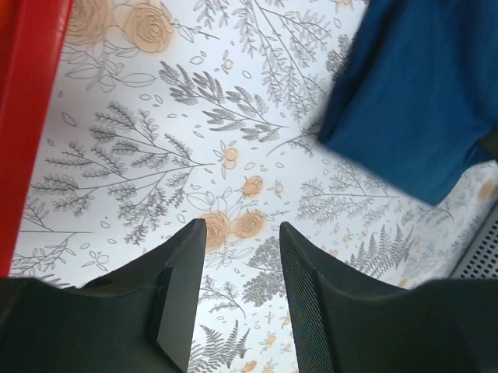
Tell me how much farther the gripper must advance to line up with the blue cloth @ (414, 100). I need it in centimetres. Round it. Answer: 18
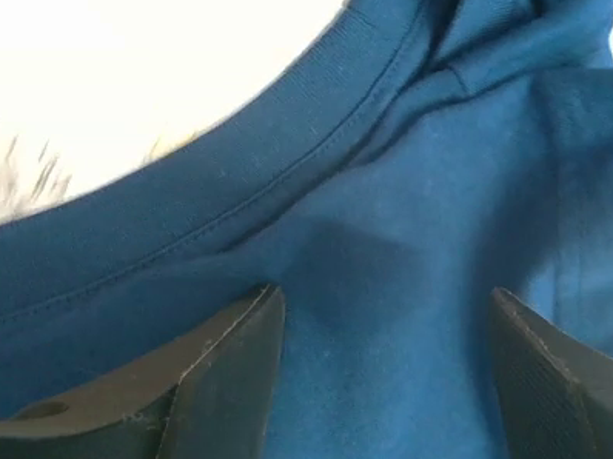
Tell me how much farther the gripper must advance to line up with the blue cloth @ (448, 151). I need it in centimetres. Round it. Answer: 3
